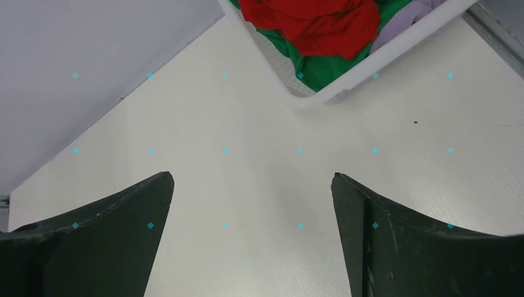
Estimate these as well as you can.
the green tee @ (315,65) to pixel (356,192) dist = 25.2 cm
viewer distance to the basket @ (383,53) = 24.9 cm
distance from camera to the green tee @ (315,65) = 32.7 cm
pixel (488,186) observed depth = 27.1 cm
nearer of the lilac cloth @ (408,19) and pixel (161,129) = the lilac cloth @ (408,19)
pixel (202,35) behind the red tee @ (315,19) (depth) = 25.5 cm
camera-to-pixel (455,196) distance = 28.2 cm
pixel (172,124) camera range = 51.8 cm
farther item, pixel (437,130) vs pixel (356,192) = pixel (437,130)
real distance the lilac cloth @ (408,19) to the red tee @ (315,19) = 9.1 cm
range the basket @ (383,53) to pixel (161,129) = 42.3 cm
